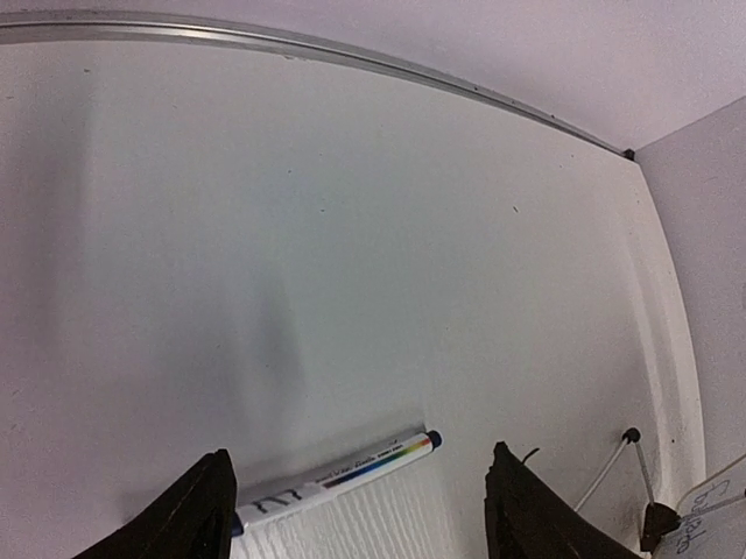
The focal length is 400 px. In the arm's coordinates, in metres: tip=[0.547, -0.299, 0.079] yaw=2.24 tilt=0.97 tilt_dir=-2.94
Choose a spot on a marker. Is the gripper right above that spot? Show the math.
Marker: at (379, 460)
Going straight down, the gripper lands at: (270, 453)
Offset right in the image ≈ 0.051 m
Offset up in the image ≈ -0.005 m
Image right, in the arm's axes = (cos(yaw), sin(yaw)) = (cos(2.24), sin(2.24)) = (-0.620, 0.784)
Image up, in the arm's axes = (-sin(yaw), cos(yaw)) = (-0.784, -0.620)
Move = offset right × image right + offset up × image up = 0.051 × (-0.620, 0.784) + (-0.005) × (-0.784, -0.620) = (-0.028, 0.043) m
Target = tip + move = (0.547, -0.299) + (-0.028, 0.043) = (0.519, -0.256) m
Distance to move = √((-0.028)² + 0.043²) = 0.051 m
Lined up (within 0.02 m)? 0.051 ≥ 0.02, so no
